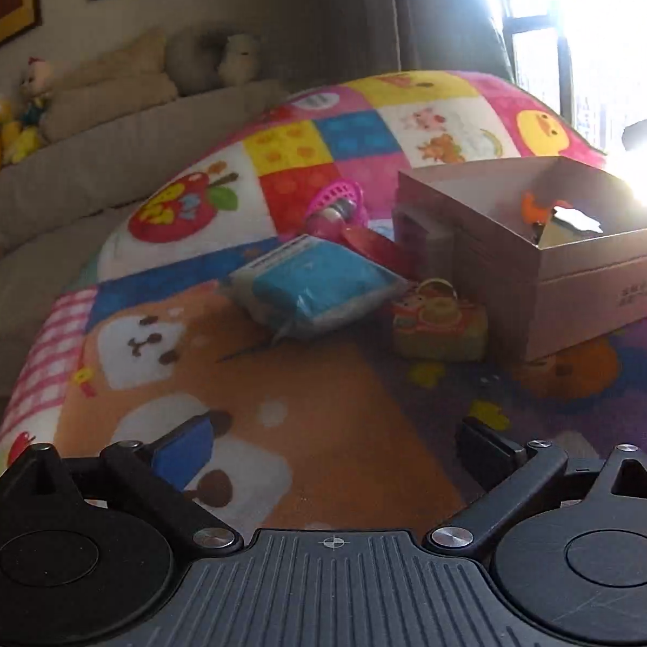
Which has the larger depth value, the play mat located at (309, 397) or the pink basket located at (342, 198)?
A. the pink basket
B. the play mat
A.
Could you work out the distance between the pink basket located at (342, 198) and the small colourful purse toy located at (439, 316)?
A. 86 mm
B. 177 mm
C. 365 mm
B.
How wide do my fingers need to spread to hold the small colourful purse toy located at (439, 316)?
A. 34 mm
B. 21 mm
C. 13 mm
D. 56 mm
D.
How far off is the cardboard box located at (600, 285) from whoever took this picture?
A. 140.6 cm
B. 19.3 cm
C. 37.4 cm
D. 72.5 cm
B.
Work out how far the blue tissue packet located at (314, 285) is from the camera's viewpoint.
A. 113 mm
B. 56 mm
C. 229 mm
C.
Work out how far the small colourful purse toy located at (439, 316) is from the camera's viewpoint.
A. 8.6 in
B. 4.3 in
A.
